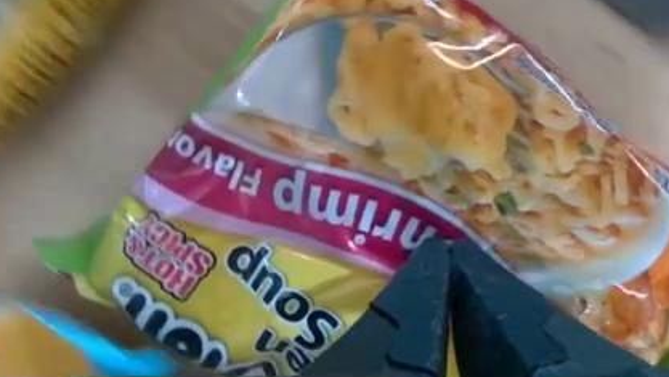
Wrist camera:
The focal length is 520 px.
Q: Where along the depth axis is the surface at (400, 215), counting from the camera? Use centimetres.
A: 10.9 cm
Q: what's the real distance the surface at (193, 202) to the surface at (668, 0)
Use centimetres.
A: 13.4 cm
Q: distance from camera to the surface at (413, 206)? Use centimetres.
A: 10.8 cm
Q: Has the surface at (254, 300) got more than 30 cm of space between it and the camera?
A: No
